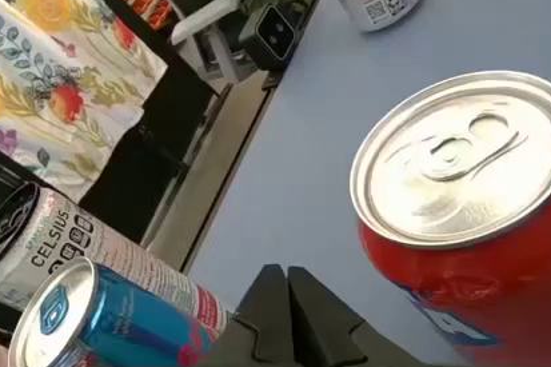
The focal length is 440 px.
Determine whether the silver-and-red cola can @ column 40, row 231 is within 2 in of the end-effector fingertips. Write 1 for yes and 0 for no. 0
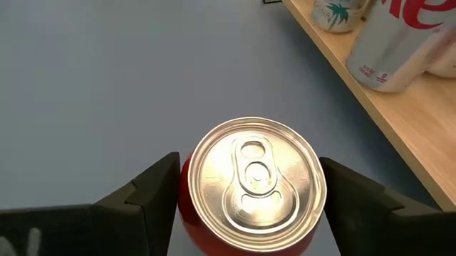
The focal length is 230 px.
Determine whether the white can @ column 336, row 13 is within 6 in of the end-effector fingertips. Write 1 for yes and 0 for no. 0
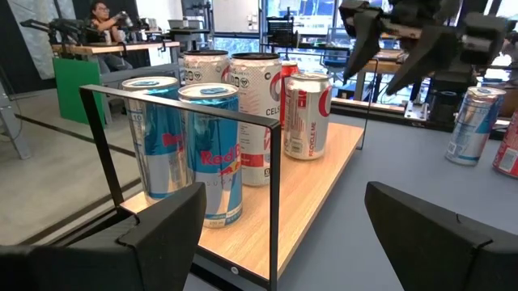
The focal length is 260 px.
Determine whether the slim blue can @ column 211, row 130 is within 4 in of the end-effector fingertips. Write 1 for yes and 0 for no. 0
